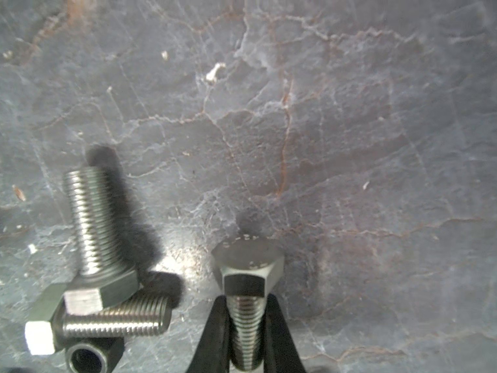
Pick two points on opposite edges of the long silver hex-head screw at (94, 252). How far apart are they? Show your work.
Actual size ≈ 4.8 cm
Edges: (78, 170), (105, 308)
Size in the image = sqrt((105 - 78)^2 + (308 - 170)^2) = 141 px
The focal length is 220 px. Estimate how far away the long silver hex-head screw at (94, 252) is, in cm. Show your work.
Depth = focal length * actual size / size in the image = 220 * 4.8 / 141 = 7.5 cm
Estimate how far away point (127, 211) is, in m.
0.097
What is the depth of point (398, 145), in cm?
8.5
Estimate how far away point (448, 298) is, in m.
0.095
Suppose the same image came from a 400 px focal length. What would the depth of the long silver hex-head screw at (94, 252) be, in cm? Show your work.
Depth = focal length * actual size / size in the image = 400 * 4.8 / 141 = 13.6 cm
